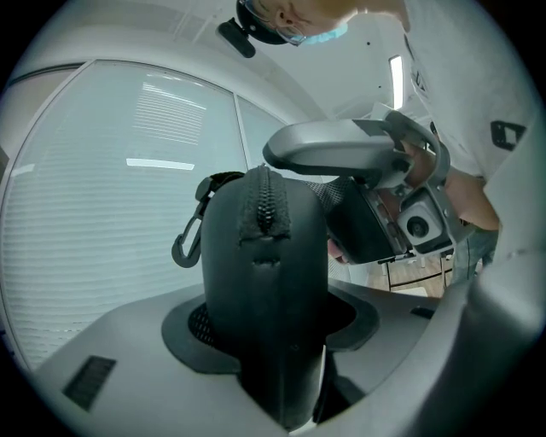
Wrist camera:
For the spot at (236, 110) versus the spot at (197, 282), the deeper object is the spot at (236, 110).
The estimated depth of the spot at (172, 130) from the camera is 425 mm.
Measured from the camera, the closer of the spot at (205, 124) and the spot at (233, 115) is the spot at (205, 124).
Checking the spot at (172, 164) against the spot at (257, 136), the farther from the camera turns out to be the spot at (257, 136).
The real-world distance between the spot at (233, 115) and the spot at (172, 164) is approximately 601 mm.
